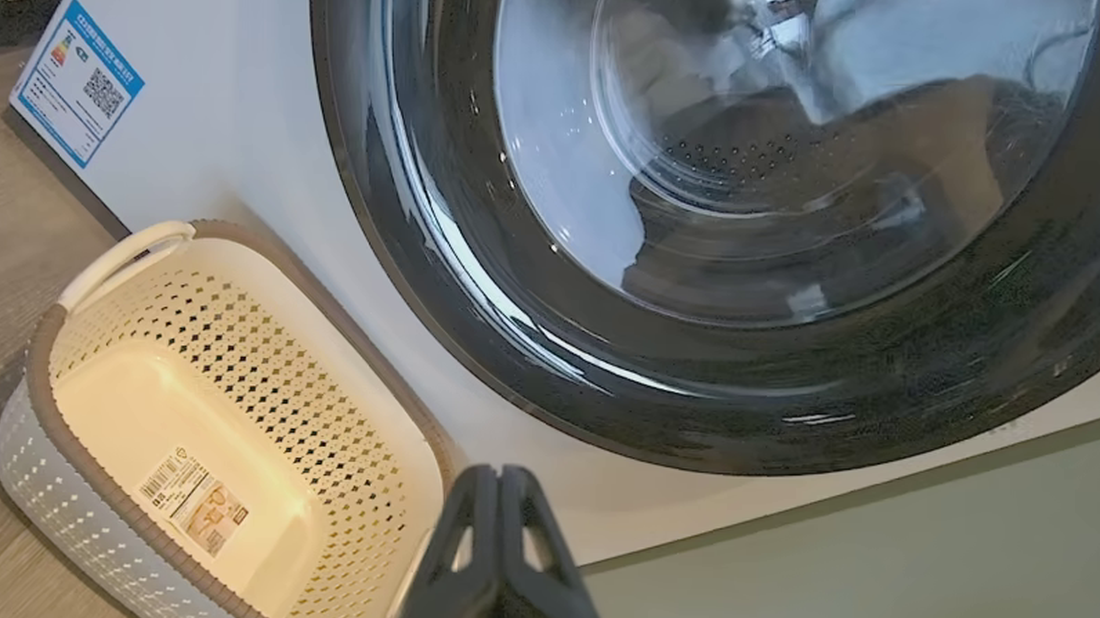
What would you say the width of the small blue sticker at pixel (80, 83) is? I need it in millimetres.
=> 74 millimetres.
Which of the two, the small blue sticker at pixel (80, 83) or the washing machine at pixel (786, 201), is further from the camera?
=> The small blue sticker.
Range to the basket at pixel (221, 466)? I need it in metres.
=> 0.552 metres.
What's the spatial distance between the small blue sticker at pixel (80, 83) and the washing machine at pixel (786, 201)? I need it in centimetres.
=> 49.1 centimetres.
